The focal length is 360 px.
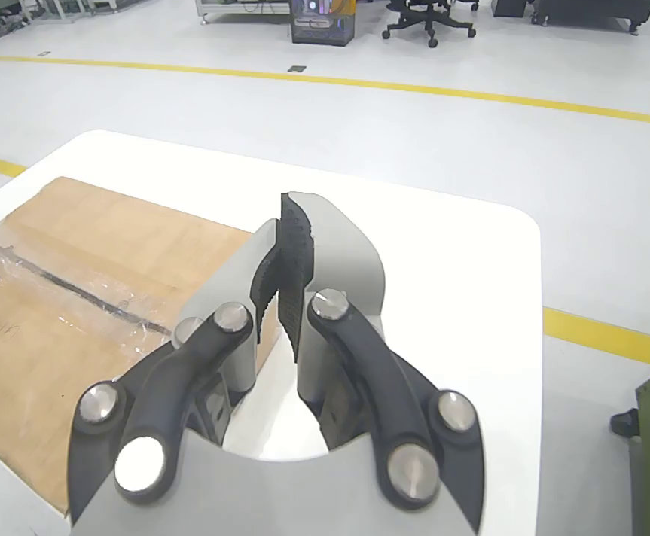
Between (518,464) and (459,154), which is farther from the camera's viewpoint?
(459,154)

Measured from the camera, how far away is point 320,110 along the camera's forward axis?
2.017 meters

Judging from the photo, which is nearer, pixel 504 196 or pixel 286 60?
pixel 504 196

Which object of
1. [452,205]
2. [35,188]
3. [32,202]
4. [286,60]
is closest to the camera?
[32,202]

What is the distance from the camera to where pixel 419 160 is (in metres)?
1.695

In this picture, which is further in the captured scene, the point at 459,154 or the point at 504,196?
the point at 459,154

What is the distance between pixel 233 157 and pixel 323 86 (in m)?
1.763

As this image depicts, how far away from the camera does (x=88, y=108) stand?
2.152 metres

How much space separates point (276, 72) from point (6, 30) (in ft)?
12.591

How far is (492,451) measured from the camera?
381mm

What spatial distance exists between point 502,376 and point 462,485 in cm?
40.2

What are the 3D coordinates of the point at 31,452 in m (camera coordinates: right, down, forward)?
(-0.190, 0.121, 0.222)

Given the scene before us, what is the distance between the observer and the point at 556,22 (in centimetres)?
283.7

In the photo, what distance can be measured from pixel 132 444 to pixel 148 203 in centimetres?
35.9

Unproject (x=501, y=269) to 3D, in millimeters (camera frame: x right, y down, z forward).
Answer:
(237, 2, 516)

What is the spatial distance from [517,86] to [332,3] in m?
1.453

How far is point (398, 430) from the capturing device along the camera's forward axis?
0.231ft

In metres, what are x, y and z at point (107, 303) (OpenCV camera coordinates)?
(-0.181, 0.031, 0.286)

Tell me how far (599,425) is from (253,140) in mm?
1745

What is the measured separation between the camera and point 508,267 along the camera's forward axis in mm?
517

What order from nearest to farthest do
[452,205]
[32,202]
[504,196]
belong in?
[32,202] < [452,205] < [504,196]

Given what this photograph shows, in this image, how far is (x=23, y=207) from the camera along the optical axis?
36.7 cm

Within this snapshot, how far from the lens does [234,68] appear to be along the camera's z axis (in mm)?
2425
